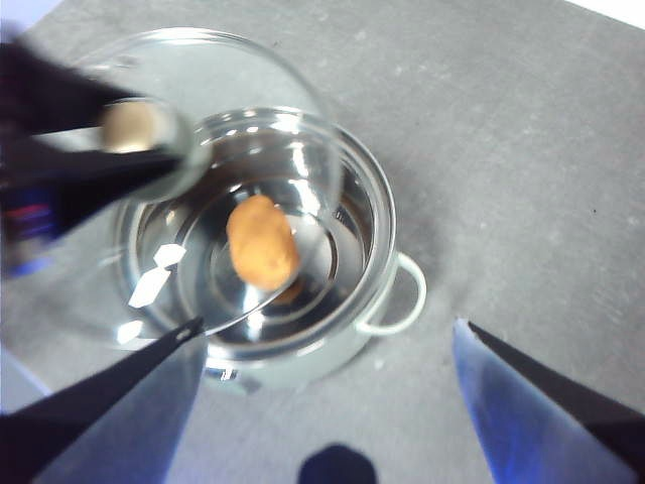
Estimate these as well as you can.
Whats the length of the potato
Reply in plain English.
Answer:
That's around 91 mm.
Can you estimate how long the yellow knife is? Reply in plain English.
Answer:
This photo doesn't show any yellow knife.
